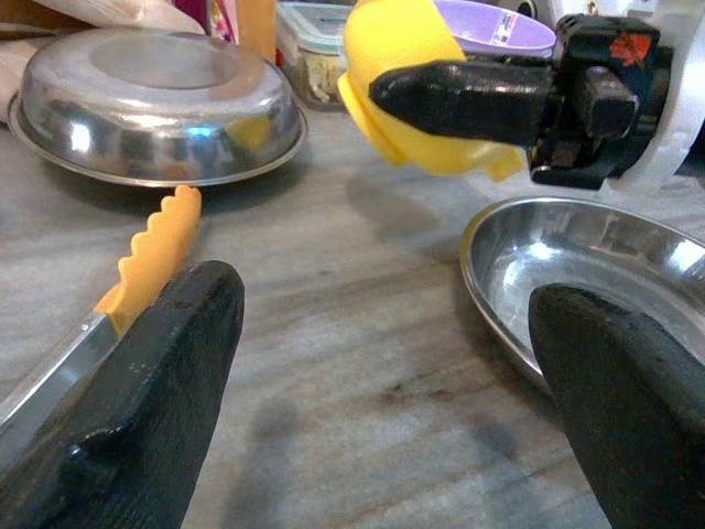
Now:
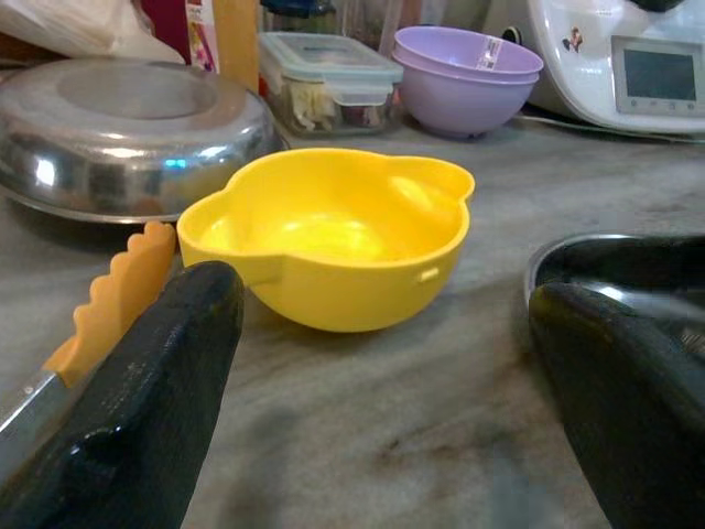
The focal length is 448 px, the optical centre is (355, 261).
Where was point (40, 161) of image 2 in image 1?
[76, 127]
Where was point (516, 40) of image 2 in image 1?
[531, 14]
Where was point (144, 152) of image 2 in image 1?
[173, 121]
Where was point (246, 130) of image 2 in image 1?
[265, 101]
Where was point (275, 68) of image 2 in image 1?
[292, 40]
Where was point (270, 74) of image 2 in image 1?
[286, 45]
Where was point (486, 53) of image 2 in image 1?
[500, 27]
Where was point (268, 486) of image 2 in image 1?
[287, 416]
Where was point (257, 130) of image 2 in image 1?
[275, 101]
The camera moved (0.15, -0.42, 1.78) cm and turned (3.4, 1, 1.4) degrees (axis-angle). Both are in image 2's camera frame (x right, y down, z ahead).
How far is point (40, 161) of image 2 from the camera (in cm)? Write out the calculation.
Same point in image 1: (76, 127)
Lens distortion: small
Without the rotation = (76, 127) rotated by (-3.4, -1, -1.4) degrees = (67, 161)
Shift in x = 67 − 40 = 27 px
Pixels from centre = 67 − 355 = -288 px
Depth = (focal length × move right − pixels from centre × move ahead) / shift = (448 × 0.15 − (-288) × 1.78) / 27 = (67.2 − (-512.64)) / 27 = 579.84 / 27 = 21.5 cm
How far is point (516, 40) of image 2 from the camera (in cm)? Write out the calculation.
Same point in image 1: (531, 14)
Lens distortion: small
Without the rotation = (531, 14) rotated by (-3.4, -1, -1.4) degrees = (511, 45)
Shift in x = 511 − 516 = -5 px, too small to triangulate
Estimated depth ≈ 50.3 cm
